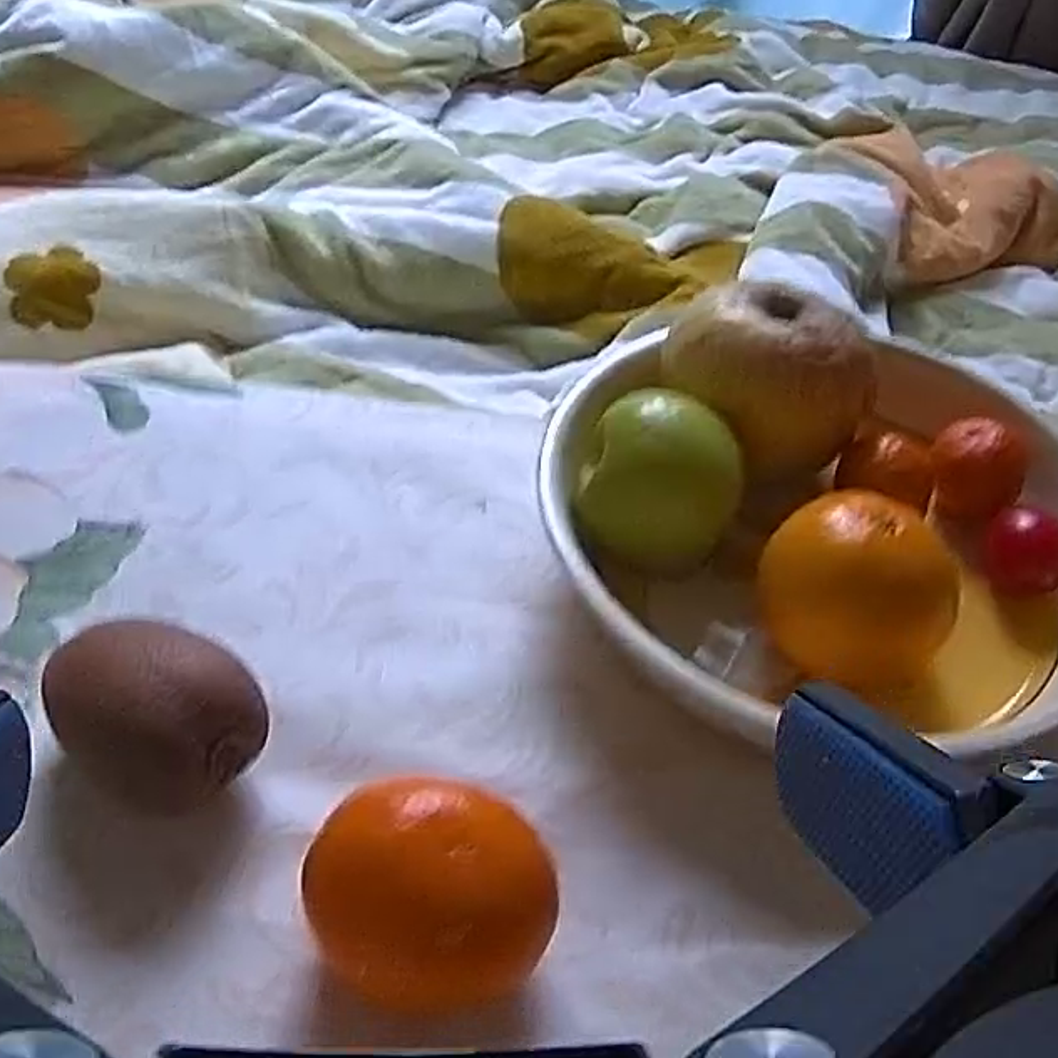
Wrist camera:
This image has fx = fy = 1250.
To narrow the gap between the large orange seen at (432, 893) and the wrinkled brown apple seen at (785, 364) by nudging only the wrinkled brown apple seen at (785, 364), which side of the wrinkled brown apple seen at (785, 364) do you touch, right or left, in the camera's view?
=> right
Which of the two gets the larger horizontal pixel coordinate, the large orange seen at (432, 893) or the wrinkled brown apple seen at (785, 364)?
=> the wrinkled brown apple
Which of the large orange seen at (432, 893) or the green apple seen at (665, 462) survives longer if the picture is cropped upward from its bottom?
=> the green apple
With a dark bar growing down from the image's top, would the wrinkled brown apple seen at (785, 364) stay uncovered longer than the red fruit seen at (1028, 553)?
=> no
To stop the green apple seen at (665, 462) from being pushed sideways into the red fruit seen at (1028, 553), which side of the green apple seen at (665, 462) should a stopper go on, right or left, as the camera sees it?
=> right
